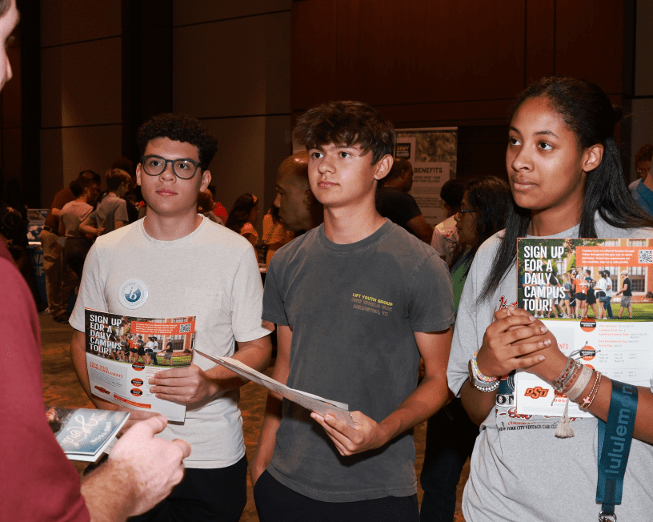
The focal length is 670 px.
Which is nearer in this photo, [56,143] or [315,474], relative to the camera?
[315,474]

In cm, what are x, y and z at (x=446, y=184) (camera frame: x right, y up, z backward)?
(87, 55, -488)

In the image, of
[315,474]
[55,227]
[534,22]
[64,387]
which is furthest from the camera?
[55,227]

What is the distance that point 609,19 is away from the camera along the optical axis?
646cm

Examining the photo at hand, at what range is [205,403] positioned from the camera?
1.96 m

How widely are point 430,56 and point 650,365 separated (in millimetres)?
6787

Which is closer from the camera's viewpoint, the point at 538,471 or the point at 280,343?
the point at 538,471

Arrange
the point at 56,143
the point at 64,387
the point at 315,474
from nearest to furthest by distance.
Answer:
the point at 315,474 → the point at 64,387 → the point at 56,143

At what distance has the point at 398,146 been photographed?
7.68 meters

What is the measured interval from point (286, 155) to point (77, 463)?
5940mm

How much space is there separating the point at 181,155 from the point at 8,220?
5.56m

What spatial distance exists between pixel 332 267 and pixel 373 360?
0.27 metres

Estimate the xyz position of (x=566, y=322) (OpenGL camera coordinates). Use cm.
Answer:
(45, -12, -127)

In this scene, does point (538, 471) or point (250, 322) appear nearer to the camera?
point (538, 471)

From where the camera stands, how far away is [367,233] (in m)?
1.83

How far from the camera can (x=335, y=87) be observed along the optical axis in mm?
8276

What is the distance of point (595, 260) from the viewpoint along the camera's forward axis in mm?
1248

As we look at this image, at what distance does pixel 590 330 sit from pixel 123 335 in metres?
1.18

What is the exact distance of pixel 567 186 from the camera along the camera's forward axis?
1.37 m

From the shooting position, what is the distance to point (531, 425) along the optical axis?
4.41 feet

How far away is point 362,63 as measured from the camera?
8011 millimetres

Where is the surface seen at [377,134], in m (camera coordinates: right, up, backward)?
(0.14, 0.35, -1.86)

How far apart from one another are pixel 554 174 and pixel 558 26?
19.9 ft
